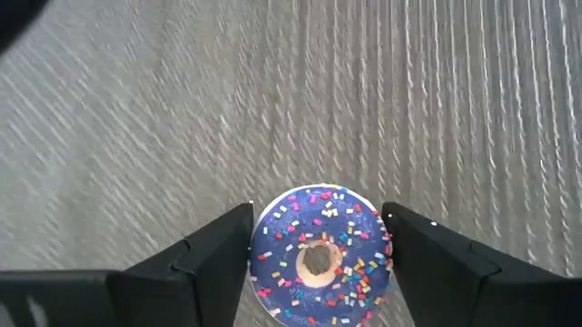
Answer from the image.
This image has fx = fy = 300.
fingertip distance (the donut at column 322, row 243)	1.8 centimetres
